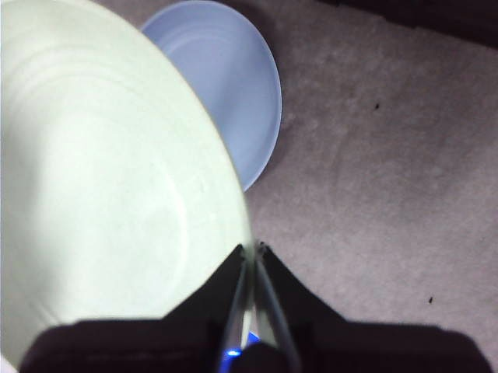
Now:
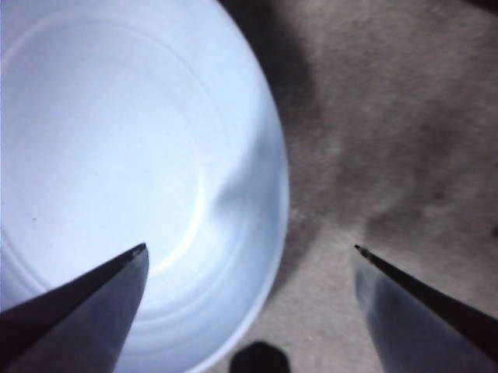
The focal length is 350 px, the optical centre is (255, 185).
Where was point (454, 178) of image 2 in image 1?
[355, 85]
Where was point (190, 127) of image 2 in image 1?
[242, 82]
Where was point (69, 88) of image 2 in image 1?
[188, 74]
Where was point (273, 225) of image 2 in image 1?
[277, 114]
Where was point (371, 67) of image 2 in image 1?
[316, 43]
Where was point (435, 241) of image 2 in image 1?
[351, 116]
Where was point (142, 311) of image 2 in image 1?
[223, 177]
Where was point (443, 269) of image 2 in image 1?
[356, 128]
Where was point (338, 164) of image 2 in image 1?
[307, 88]
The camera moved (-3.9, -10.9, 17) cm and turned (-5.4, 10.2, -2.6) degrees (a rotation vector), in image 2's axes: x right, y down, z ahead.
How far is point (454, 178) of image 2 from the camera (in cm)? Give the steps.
In image 1: (355, 85)
Lens distortion: small
Corrected for the turn = (355, 85) rotated by (5.4, -10.2, 2.6) degrees = (297, 56)
Disparity in x = 297 - 454 = -157 px
Pixels from centre = 297 - 255 = 42 px
Depth = (focal length * move right - pixels from centre * move ahead) / disparity = (350 * (-3.9) - 42 * 17) / (-157) = (-1365 - 714) / (-157) = -2079 / (-157) = 13.2 cm
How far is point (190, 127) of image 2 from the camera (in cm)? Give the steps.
In image 1: (242, 82)
Lens distortion: small
Corrected for the turn = (242, 82) rotated by (5.4, -10.2, 2.6) degrees = (183, 40)
Disparity in y = 40 - 127 = -87 px
Pixels from centre = 40 - 185 = -145 px
Depth = (focal length * move down - pixels from centre * move ahead) / disparity = (350 * (-10.9) - (-145) * 17) / (-87) = (-3815 - (-2465)) / (-87) = -1350 / (-87) = 15.5 cm
